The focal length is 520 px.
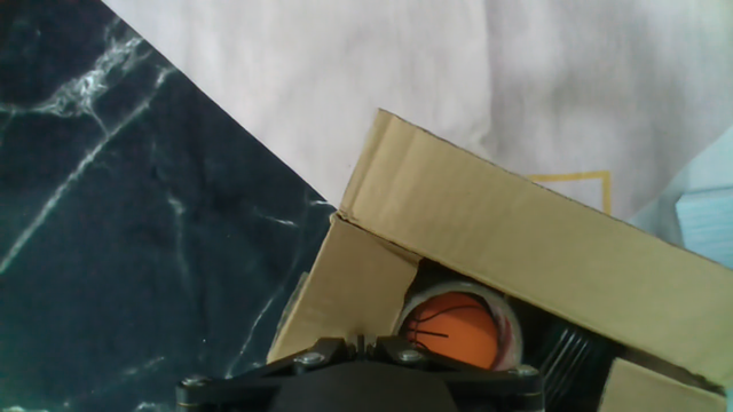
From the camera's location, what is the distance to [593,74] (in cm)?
38.7

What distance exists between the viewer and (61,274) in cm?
38.3

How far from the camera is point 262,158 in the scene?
0.386 metres

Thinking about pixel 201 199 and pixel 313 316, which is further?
pixel 201 199

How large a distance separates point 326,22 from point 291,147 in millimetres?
97

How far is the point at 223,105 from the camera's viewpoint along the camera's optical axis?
0.387 metres

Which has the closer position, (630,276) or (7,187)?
(630,276)

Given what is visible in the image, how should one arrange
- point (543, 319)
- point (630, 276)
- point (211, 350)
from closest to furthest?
point (630, 276) → point (543, 319) → point (211, 350)

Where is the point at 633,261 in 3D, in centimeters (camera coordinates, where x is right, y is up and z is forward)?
(11.2, -2.6, 22.1)

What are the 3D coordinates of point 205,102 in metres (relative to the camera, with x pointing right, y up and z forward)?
(-0.123, 0.074, 0.387)

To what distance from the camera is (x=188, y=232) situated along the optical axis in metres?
0.383

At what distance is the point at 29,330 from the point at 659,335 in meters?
0.409

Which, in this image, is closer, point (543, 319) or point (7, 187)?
point (543, 319)

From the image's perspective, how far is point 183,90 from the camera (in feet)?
1.272

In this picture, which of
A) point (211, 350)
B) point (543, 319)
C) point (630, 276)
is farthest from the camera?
point (211, 350)

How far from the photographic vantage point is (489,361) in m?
0.330

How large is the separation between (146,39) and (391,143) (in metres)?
0.259

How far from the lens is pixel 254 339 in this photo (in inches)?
14.98

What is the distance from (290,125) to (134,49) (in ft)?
0.426

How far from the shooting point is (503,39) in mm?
388

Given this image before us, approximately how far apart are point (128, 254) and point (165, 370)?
8.9cm

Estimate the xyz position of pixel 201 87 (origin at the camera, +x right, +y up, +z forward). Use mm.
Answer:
(-126, 85, 388)

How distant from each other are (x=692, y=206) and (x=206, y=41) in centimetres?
33.4
